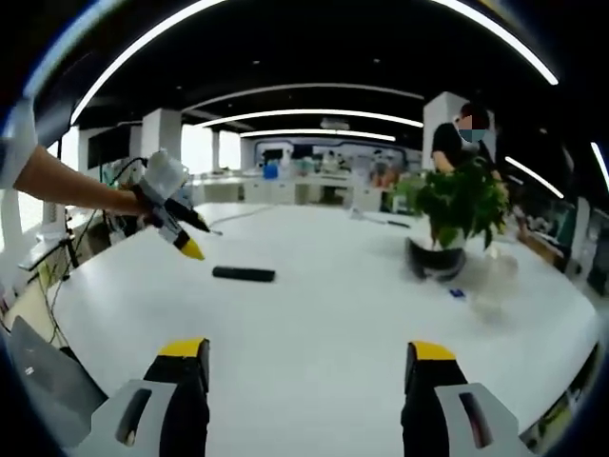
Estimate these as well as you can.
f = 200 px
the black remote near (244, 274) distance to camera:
17 in
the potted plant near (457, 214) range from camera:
15 in
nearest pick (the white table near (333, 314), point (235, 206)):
The white table near (333, 314)
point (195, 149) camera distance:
156 in
